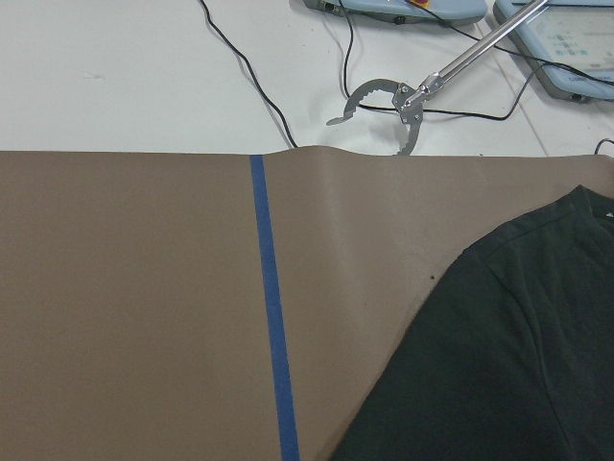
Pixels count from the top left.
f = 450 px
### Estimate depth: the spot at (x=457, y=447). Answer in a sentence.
In camera coordinates, the spot at (x=457, y=447) has a depth of 26.6 centimetres.

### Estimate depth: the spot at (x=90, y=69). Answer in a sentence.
In camera coordinates, the spot at (x=90, y=69) has a depth of 51.4 centimetres.

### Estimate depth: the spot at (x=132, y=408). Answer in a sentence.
In camera coordinates, the spot at (x=132, y=408) has a depth of 24.7 centimetres.

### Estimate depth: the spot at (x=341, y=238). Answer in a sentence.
In camera coordinates, the spot at (x=341, y=238) has a depth of 33.1 centimetres.

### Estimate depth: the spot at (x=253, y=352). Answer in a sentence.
In camera coordinates, the spot at (x=253, y=352) has a depth of 27.6 centimetres.

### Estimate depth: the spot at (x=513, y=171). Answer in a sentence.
In camera coordinates, the spot at (x=513, y=171) has a depth of 40.6 centimetres.

